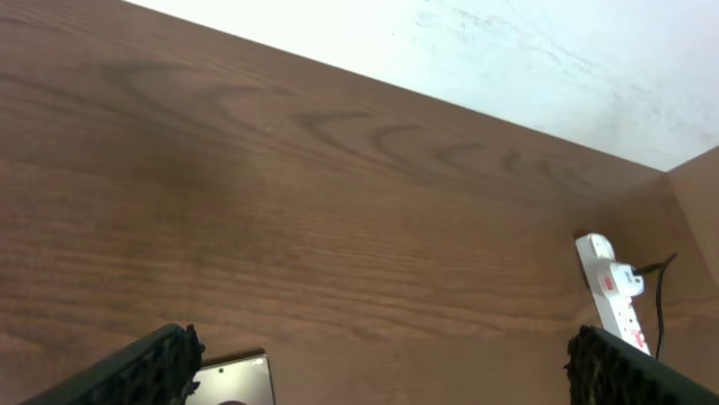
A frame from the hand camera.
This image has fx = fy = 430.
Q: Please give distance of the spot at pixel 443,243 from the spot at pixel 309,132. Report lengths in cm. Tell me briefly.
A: That's roughly 21.1 cm.
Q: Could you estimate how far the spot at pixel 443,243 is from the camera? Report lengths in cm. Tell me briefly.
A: It's roughly 52.5 cm from the lens.
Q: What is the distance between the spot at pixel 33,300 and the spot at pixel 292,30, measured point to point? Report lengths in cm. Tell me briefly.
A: The distance is about 37.3 cm.
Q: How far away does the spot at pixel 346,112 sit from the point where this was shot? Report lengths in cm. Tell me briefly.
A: Depth: 54.4 cm.
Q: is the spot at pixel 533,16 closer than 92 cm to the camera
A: yes
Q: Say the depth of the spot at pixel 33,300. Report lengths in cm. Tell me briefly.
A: 31.6 cm.
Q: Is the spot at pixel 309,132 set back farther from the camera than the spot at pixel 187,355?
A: yes
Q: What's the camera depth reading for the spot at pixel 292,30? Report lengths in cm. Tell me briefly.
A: About 51.7 cm.
